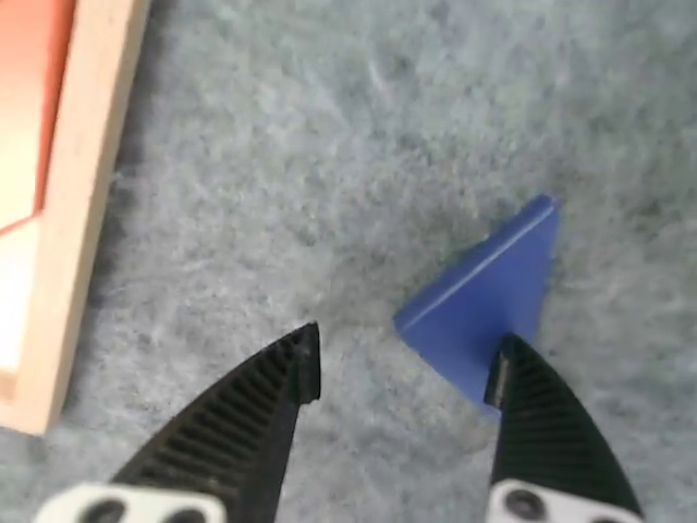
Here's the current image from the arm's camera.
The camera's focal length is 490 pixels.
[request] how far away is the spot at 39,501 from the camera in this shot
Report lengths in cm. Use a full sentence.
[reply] The distance from the camera to the spot at 39,501 is 15.3 centimetres.
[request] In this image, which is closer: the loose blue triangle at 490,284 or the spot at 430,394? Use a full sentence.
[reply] Comparing the loose blue triangle at 490,284 with the spot at 430,394, the nearer to the camera is the loose blue triangle at 490,284.
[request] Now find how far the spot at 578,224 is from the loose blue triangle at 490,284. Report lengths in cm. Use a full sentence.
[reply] distance from the loose blue triangle at 490,284 to the spot at 578,224 is roughly 2.5 centimetres
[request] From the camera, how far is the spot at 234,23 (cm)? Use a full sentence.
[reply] Relative to the camera, the spot at 234,23 sits at a depth of 9.9 centimetres.
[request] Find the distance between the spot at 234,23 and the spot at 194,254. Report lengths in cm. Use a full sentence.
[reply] The vector from the spot at 234,23 to the spot at 194,254 has a length of 5.3 centimetres.
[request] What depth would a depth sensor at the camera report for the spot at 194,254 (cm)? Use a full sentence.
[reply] The distance from the camera to the spot at 194,254 is 12.0 centimetres.
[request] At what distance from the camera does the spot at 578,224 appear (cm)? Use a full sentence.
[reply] In camera coordinates, the spot at 578,224 has a depth of 11.6 centimetres.
